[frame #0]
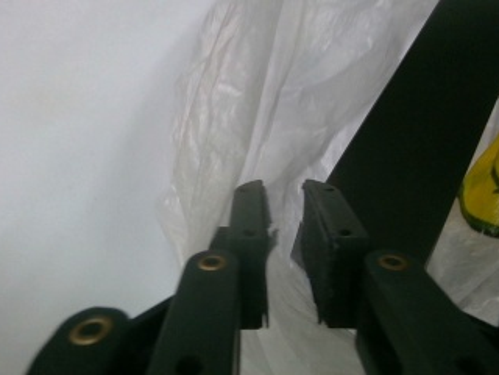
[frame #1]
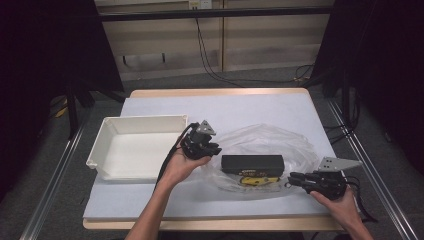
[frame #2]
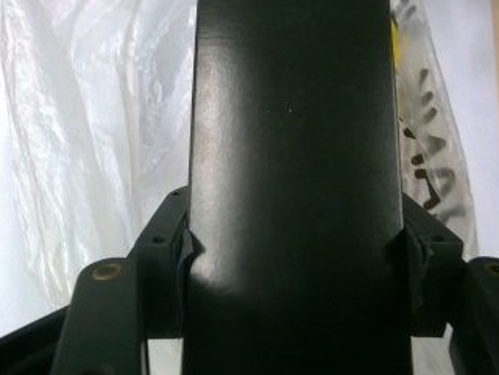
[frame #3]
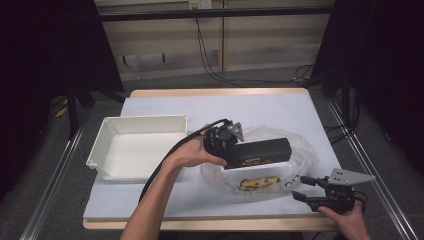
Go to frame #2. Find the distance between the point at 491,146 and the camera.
Roughly 20.8 cm
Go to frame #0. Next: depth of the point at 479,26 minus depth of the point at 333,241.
Roughly 9.6 cm
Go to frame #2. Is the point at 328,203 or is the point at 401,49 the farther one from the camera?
The point at 401,49
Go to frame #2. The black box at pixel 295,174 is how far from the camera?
Roughly 8.2 cm
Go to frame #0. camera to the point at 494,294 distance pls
Roughly 16.1 cm
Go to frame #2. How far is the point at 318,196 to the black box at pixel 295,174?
Roughly 0.8 cm
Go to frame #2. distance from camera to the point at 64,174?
Roughly 21.0 cm
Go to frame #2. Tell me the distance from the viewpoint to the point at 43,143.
Roughly 21.7 cm
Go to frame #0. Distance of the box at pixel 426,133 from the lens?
Roughly 14.9 cm
